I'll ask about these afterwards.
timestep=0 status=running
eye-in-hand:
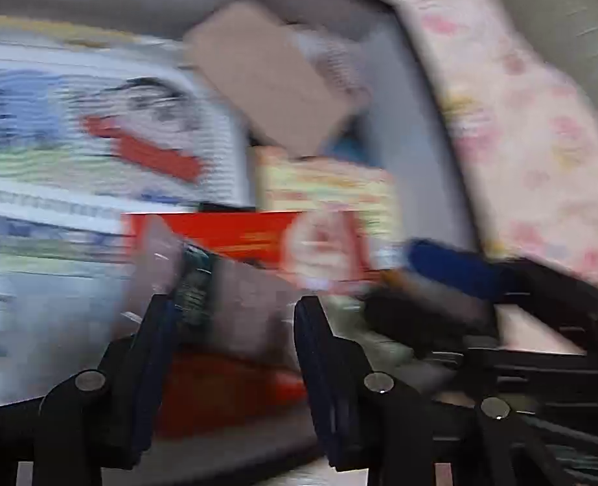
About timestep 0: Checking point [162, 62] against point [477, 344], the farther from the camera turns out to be point [162, 62].
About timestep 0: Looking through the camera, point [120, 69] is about 6.5 in away.
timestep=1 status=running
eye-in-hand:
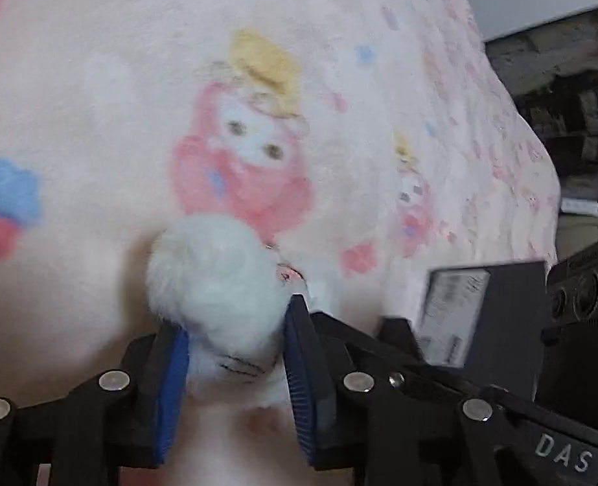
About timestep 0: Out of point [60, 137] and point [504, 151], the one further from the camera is point [504, 151].
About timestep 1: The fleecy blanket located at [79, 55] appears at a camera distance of 3.9 in.
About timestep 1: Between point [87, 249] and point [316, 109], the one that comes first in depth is point [87, 249].
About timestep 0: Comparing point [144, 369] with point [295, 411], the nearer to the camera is point [144, 369].
